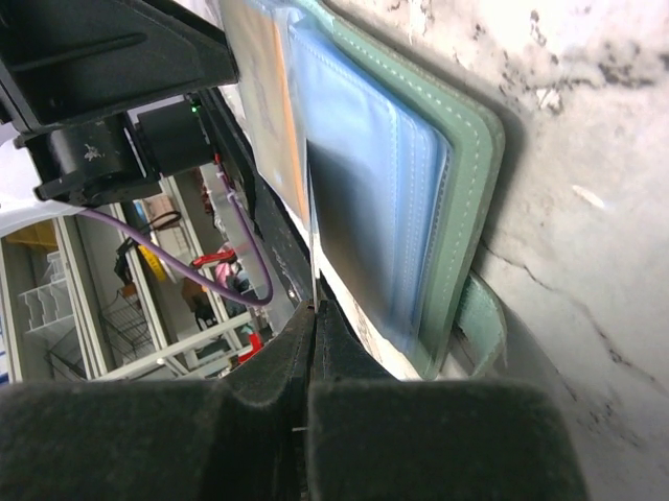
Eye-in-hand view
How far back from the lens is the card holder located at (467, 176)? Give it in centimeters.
7.7

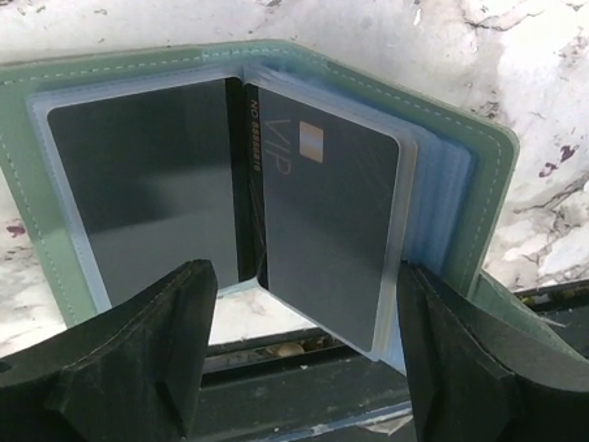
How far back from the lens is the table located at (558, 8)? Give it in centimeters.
17.8

